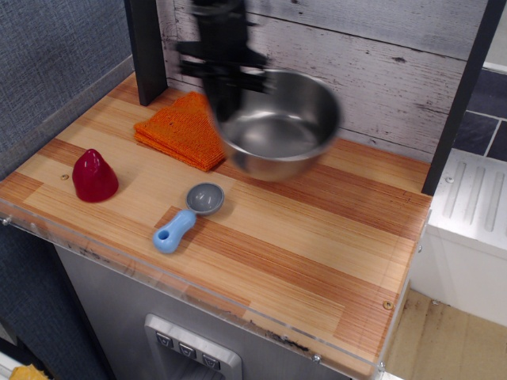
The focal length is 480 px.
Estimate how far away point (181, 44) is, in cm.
45.7
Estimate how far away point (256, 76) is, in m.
0.438
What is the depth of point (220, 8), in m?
0.396
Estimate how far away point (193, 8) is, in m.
0.403
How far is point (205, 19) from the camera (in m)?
0.396
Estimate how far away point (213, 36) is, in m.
0.414
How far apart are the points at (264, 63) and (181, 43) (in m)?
0.095
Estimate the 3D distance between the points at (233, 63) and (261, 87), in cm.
3.3
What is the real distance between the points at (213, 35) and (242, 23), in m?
0.034
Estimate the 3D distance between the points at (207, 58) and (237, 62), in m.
0.030
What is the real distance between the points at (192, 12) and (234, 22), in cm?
3.9
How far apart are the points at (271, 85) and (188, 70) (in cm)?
8.8
